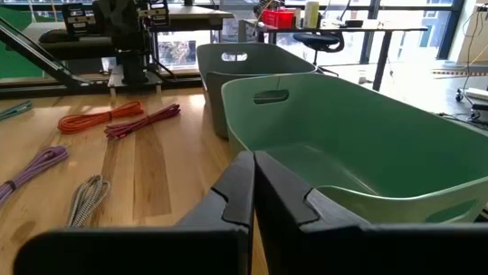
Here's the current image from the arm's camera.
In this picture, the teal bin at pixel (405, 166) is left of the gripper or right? right
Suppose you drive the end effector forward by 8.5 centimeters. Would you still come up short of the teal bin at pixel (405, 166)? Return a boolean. true
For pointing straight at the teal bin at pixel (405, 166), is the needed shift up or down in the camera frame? down
